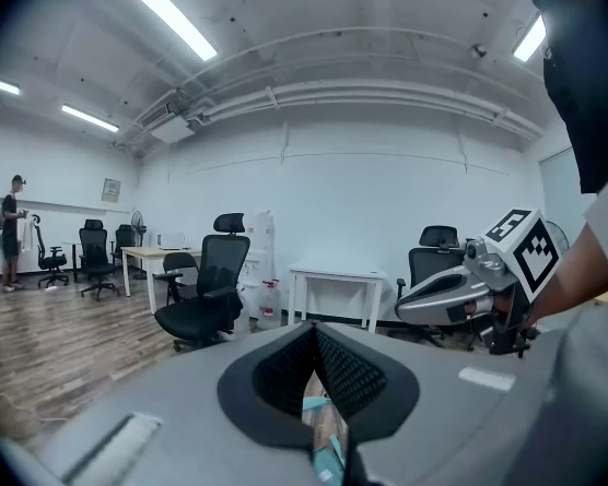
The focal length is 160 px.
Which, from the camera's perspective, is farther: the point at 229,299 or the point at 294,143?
the point at 294,143

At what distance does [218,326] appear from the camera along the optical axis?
94.0 cm

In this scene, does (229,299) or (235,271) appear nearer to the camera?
(229,299)

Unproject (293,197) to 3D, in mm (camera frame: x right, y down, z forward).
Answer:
(-135, -593, 2092)

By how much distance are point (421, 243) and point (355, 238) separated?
0.774 m

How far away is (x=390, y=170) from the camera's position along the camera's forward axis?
179.5cm

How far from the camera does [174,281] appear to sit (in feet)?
3.716

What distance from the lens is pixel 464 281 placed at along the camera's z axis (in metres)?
0.143

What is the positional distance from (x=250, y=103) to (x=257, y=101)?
0.099 metres

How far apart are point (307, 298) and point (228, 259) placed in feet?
3.707

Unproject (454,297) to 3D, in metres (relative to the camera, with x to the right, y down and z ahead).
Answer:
(0.150, 0.054, 0.124)

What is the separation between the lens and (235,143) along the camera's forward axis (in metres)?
2.354

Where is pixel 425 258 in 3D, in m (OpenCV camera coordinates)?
(1.001, 0.121, 1.163)

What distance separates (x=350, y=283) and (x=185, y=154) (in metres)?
3.735

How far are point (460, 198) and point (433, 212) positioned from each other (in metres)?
0.472

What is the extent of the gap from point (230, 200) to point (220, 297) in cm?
183.2

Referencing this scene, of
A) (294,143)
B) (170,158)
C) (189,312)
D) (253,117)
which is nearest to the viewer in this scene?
(189,312)

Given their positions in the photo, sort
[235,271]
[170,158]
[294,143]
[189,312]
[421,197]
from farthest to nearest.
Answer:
[170,158], [294,143], [421,197], [235,271], [189,312]

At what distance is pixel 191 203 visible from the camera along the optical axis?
2.559m

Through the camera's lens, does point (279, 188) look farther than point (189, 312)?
Yes

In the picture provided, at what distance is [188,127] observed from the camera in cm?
221.0

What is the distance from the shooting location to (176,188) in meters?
2.693

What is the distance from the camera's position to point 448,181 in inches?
63.16
